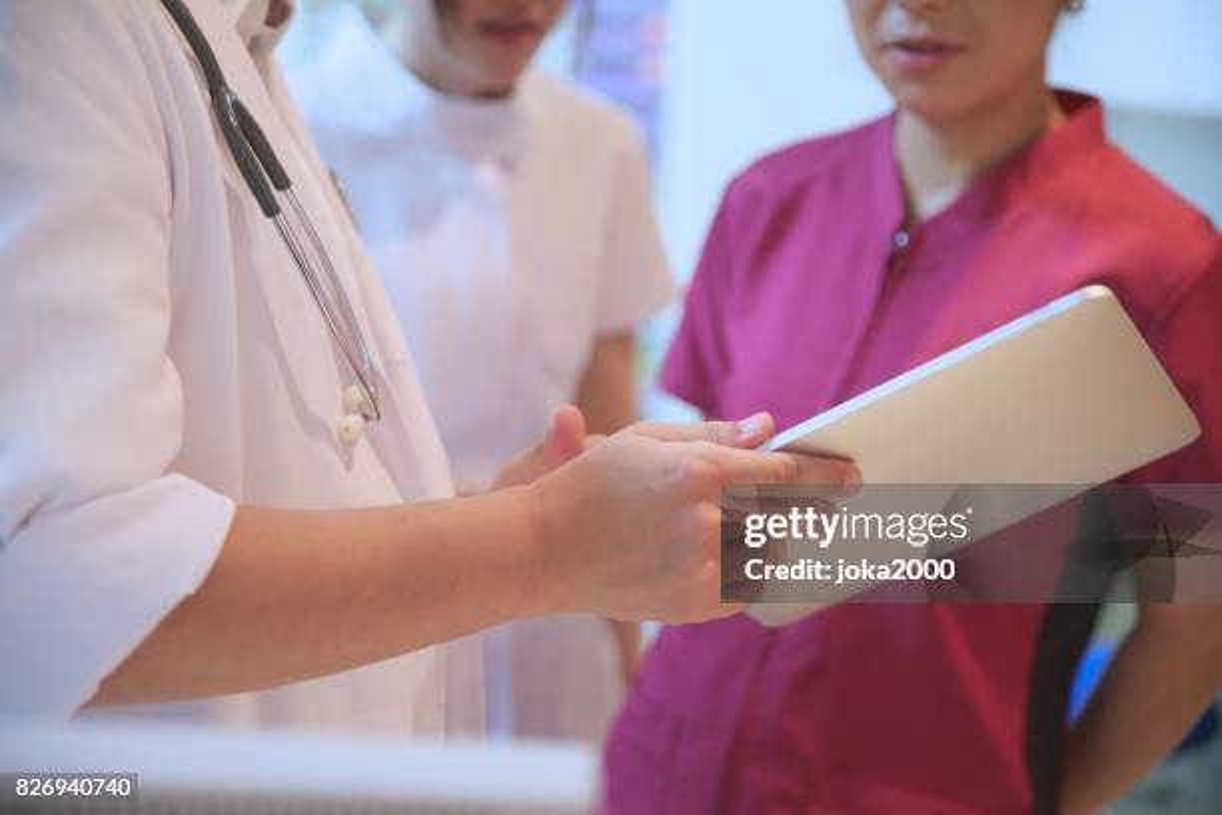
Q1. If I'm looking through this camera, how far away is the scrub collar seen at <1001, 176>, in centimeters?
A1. I'd say 123.7 cm.

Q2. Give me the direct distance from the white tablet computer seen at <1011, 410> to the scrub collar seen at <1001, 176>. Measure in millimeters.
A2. My estimate is 252 mm.

